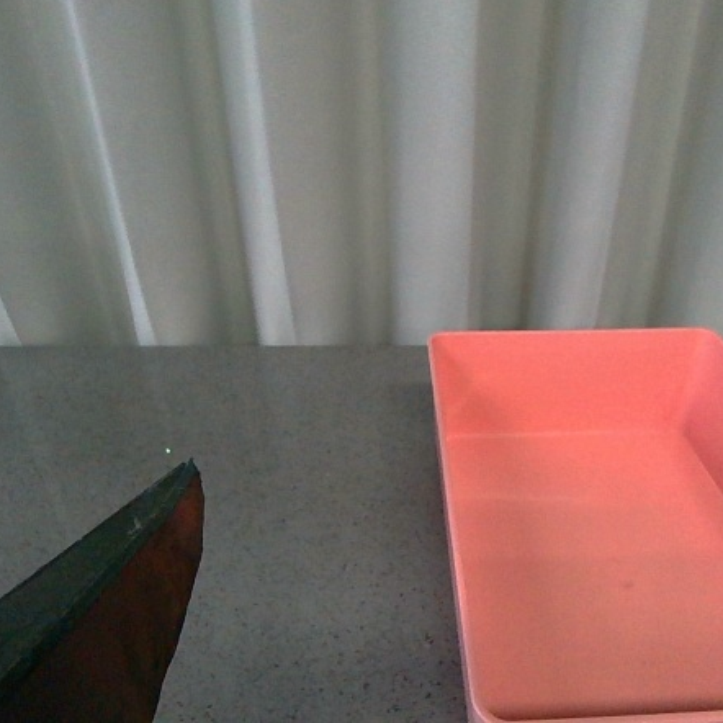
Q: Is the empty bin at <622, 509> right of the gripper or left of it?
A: Right
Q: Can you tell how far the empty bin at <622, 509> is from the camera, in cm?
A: 49.8 cm
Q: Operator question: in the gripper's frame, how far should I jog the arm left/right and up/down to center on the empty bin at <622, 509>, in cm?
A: 15.4 cm right; 29.3 cm down
